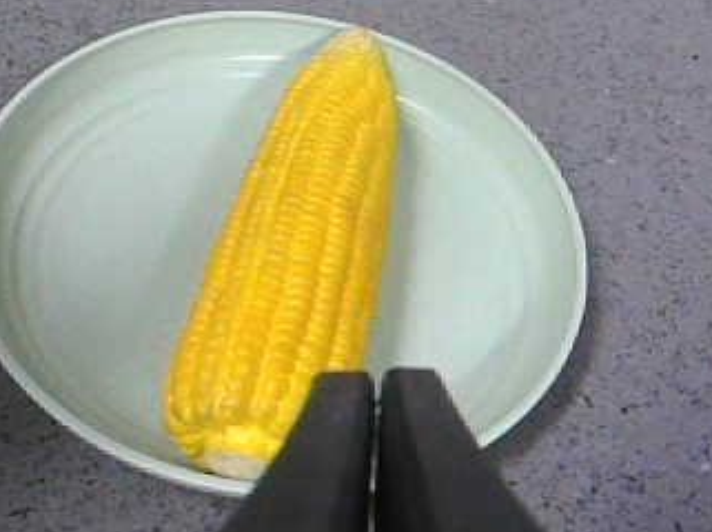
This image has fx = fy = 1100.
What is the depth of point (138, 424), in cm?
30.8
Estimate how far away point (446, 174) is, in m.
0.402
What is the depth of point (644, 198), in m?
0.423
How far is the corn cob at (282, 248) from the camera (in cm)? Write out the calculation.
Physical span: about 4.7 cm
Endpoints: (224, 227), (375, 281)
Span in the image = sqrt((375 - 224)^2 + (281 - 227)^2) = 160 px
Depth = focal length * physical span / span in the image = 1100 * 4.7 / 160 = 32.3 cm
